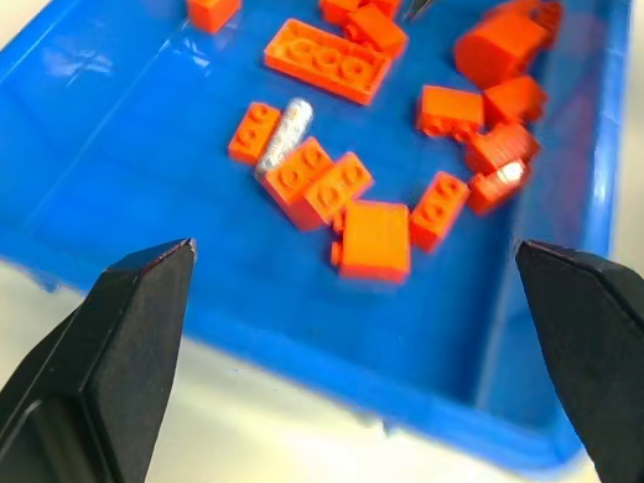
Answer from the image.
[request] Give the depth of the spot at pixel (346, 310) relative to the camera.
[reply] 0.198 m.
[request] Nearer to camera: the spot at pixel (606, 57), or the spot at pixel (408, 409)?
[reply] The spot at pixel (408, 409).
[request] Between the spot at pixel (364, 452) and the spot at pixel (264, 218), which is nearer the lens?
[reply] The spot at pixel (364, 452).
[request] Is the spot at pixel (421, 306) less than 0.09 m from the camera? Return a boolean.
[reply] False
[request] For the log: distance between the spot at pixel (421, 306) and the spot at pixel (264, 218)?
[reply] 0.076 m.
[request] Give me the range from the camera to the spot at pixel (53, 356).
[reply] 0.063 m.
[request] So how far is the spot at pixel (346, 310) from the spot at pixel (408, 409)?
[reply] 0.071 m.
